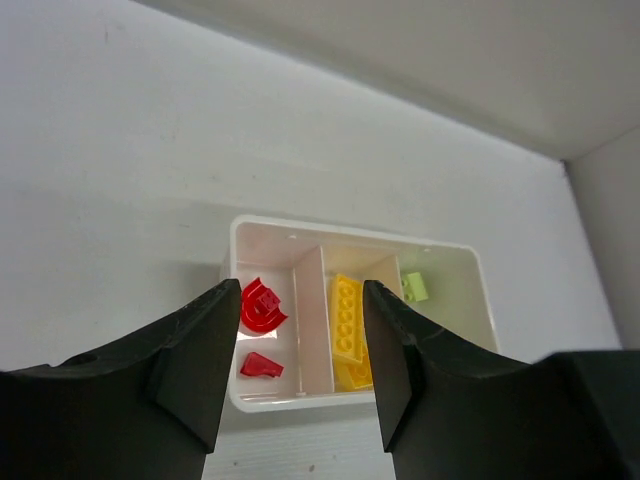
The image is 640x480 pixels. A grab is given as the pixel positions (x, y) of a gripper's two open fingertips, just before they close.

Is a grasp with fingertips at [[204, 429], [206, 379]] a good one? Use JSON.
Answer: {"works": false, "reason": "slips"}

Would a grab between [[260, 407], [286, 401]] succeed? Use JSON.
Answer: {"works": false, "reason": "too_narrow"}

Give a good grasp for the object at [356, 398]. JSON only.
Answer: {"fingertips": [[290, 383], [291, 423]]}

